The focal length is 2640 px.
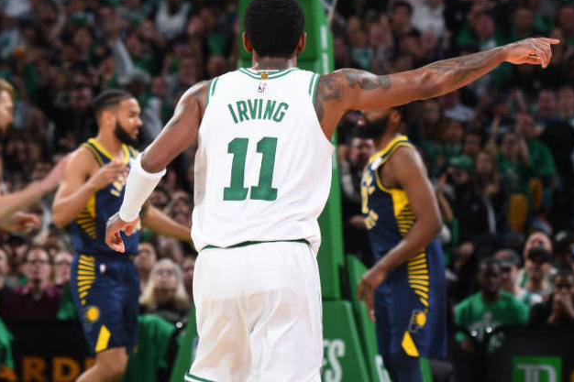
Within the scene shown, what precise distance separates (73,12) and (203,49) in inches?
110

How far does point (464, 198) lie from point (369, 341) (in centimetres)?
779

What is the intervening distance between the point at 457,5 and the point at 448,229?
23.6 feet

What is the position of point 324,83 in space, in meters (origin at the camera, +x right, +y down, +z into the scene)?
(0.16, -0.45, 11.10)

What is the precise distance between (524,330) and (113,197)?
16.5ft

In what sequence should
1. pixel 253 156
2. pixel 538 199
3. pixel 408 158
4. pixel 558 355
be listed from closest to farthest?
pixel 253 156
pixel 408 158
pixel 558 355
pixel 538 199

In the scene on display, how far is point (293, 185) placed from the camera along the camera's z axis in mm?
10813

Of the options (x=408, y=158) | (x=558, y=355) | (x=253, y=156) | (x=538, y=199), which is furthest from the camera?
(x=538, y=199)

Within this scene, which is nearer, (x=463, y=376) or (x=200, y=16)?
(x=463, y=376)

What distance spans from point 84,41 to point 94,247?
16.4 m

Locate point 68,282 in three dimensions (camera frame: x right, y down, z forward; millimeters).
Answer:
(-1933, 810, 23315)

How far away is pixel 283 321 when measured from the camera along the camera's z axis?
1051 centimetres

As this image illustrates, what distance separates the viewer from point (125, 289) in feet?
54.6

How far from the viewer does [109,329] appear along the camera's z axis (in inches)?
648

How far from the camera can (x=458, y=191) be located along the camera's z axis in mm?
26628

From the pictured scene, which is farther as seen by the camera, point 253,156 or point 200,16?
point 200,16

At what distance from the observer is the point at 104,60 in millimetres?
32003

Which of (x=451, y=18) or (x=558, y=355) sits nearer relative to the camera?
(x=558, y=355)

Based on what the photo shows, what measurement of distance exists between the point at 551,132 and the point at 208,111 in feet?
58.3

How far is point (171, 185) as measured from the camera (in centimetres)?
2761

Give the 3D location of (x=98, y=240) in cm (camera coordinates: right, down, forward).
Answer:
(-119, 31, 1673)

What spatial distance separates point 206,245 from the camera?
10.9 meters

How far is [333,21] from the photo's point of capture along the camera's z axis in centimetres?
3218
